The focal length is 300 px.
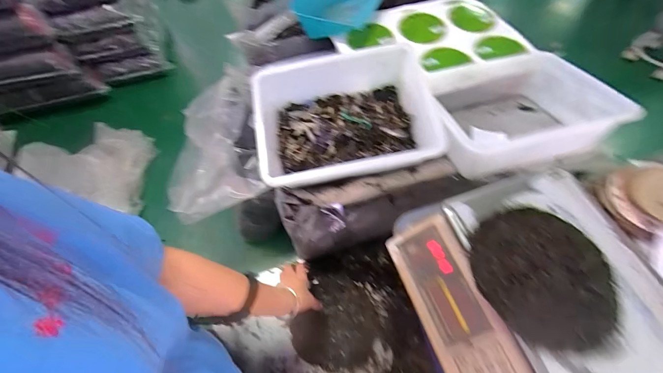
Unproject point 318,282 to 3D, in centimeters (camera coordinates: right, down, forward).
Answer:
(-3.1, 22.6, 70.2)

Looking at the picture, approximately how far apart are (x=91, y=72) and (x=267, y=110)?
1946mm

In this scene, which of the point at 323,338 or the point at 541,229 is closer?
the point at 541,229

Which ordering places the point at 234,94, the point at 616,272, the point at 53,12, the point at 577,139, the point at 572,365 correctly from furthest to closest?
1. the point at 53,12
2. the point at 234,94
3. the point at 577,139
4. the point at 616,272
5. the point at 572,365

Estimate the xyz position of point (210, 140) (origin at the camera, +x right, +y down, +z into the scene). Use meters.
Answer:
(-0.457, -0.172, 1.132)

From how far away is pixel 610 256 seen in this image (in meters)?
0.427

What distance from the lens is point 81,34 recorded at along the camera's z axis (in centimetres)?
183.8

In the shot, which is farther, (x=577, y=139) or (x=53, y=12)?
(x=53, y=12)

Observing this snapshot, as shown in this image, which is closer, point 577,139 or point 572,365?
point 572,365

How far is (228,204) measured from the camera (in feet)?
3.570

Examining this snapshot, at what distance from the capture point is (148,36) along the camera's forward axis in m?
2.021

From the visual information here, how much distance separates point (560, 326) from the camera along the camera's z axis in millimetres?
380

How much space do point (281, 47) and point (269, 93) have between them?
29.1cm

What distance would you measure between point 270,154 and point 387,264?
360mm

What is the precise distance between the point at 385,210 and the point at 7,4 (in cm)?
249.6

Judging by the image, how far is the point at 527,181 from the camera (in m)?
0.491

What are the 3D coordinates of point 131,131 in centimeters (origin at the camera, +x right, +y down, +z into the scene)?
(-120.2, -33.2, 179.3)

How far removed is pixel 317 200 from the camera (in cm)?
62.0

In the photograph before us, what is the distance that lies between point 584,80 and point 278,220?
40.09 inches

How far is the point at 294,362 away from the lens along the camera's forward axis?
0.636 metres

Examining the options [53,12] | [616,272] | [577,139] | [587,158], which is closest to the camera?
[616,272]

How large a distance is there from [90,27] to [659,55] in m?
3.348

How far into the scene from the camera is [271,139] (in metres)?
0.665
